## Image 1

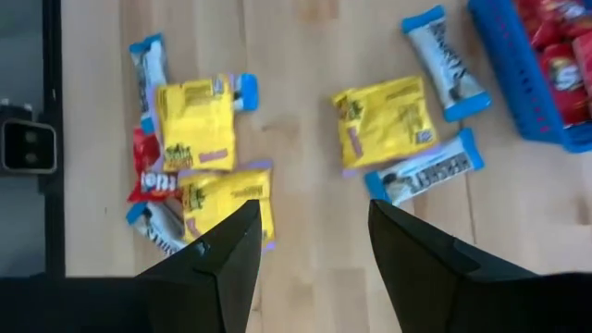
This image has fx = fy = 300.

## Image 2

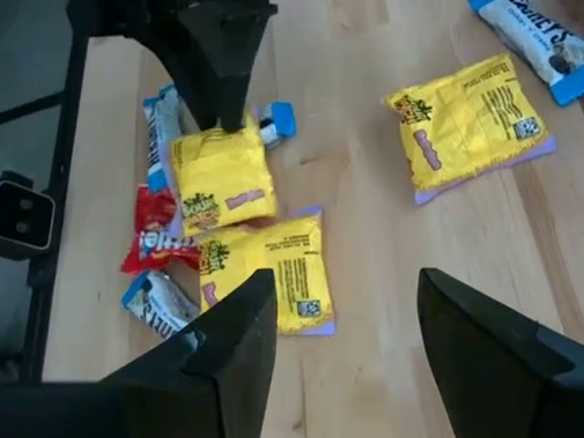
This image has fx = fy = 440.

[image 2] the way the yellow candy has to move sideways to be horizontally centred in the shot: left.
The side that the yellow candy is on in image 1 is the right.
